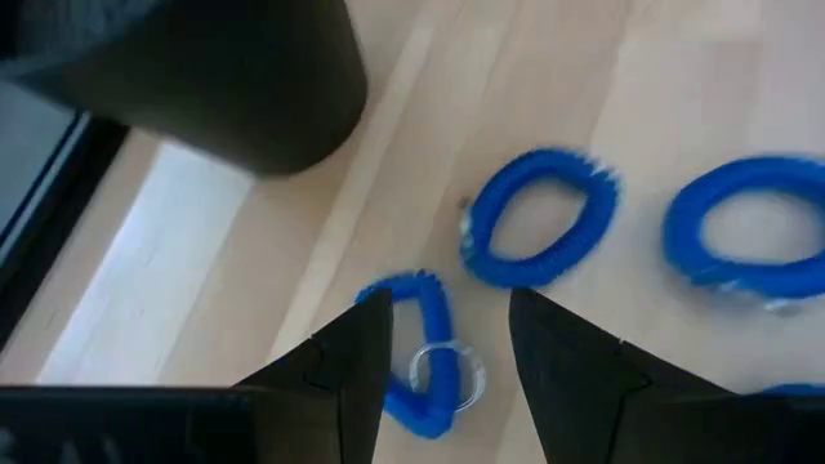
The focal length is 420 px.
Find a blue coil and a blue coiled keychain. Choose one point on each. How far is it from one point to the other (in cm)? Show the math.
Blue coil: at (422, 411), depth ≈ 13.7 cm
Blue coiled keychain: at (557, 163), depth ≈ 15.0 cm
Offset in the image plane ≈ 9.7 cm
Depth offset = 15.0 - 13.7 = 1.3 cm
Distance = √(offset in the image plane² + depth offset²) = √(9.7² + 1.3²) = 9.8 cm
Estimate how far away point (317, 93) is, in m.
0.156
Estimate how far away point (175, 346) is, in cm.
17.9
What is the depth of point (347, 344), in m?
0.071
